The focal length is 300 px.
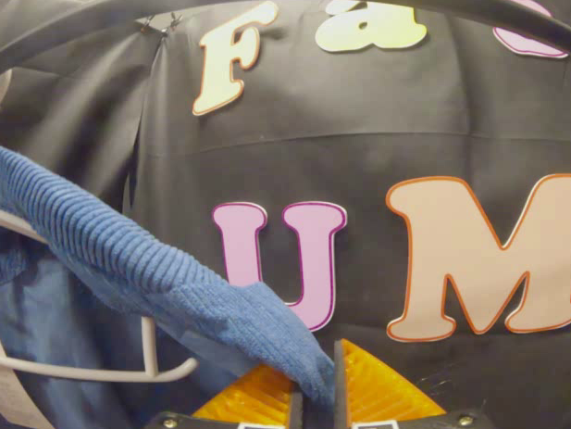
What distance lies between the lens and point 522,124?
339 mm

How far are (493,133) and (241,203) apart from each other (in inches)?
18.56

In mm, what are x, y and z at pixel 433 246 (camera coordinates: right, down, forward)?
(211, 51, 381)

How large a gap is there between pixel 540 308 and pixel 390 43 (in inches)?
24.06

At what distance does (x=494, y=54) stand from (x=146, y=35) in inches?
43.68

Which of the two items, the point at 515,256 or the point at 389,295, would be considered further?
the point at 389,295

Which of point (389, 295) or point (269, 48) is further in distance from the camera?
point (269, 48)

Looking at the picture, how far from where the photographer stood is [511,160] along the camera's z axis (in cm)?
34.1

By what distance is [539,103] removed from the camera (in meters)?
0.328

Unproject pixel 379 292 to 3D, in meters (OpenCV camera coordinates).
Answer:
(0.144, 0.138, 0.425)

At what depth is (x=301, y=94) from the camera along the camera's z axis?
0.537 meters

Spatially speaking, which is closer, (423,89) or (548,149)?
(548,149)

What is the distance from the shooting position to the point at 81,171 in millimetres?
623

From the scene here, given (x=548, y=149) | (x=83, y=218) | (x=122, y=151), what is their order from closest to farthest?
(x=83, y=218) → (x=548, y=149) → (x=122, y=151)

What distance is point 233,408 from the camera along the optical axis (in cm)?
7.7

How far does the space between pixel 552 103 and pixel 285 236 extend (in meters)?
0.560

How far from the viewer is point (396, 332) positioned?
1.339ft

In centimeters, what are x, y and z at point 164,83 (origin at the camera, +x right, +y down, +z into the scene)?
(-39.7, -46.5, 79.9)

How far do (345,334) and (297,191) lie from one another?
29.3cm

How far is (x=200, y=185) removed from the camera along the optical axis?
0.637 metres

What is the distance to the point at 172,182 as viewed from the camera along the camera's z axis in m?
0.693

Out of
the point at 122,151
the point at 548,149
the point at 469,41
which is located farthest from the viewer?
the point at 122,151

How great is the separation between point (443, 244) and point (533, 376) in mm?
336
